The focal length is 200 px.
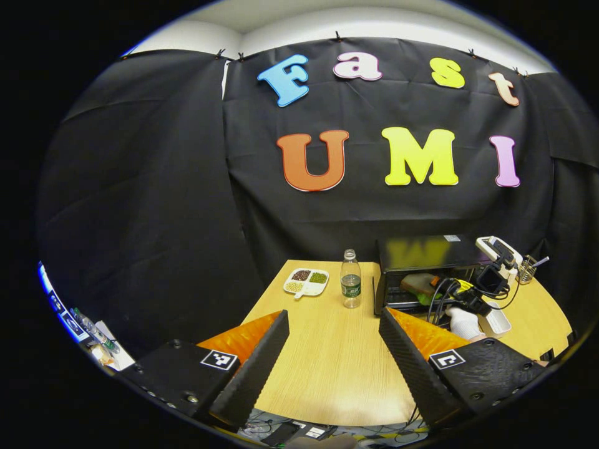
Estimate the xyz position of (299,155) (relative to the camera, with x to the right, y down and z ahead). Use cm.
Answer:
(-1.1, -33.7, 81.8)

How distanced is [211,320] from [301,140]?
1.010 metres

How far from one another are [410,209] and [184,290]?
103.5 centimetres

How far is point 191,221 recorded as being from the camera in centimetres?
72.1

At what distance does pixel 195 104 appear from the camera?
0.625 metres

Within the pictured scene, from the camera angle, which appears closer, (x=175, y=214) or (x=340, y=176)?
(x=175, y=214)

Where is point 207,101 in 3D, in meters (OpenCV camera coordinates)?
(-0.456, -0.624, 0.668)

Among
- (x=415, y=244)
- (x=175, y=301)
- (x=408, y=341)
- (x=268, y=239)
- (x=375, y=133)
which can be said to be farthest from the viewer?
(x=268, y=239)

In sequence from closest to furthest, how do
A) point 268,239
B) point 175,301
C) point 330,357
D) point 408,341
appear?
1. point 408,341
2. point 330,357
3. point 175,301
4. point 268,239

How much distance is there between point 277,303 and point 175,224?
50.3 cm

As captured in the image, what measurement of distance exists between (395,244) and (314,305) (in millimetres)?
330

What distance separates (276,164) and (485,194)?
98.1 centimetres

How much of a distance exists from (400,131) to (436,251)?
0.594 meters

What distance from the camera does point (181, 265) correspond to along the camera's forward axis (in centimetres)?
68.2

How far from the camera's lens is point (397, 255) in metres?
0.469

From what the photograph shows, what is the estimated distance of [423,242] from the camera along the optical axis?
0.512m

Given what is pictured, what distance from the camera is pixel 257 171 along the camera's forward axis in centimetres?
86.4

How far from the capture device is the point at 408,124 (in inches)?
26.17

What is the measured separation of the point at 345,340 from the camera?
424mm

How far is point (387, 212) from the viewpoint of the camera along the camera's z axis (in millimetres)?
792

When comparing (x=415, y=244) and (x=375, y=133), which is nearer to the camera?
(x=415, y=244)

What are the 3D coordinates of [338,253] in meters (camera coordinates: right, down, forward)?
(0.178, 0.153, 0.900)

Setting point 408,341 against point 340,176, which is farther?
point 340,176
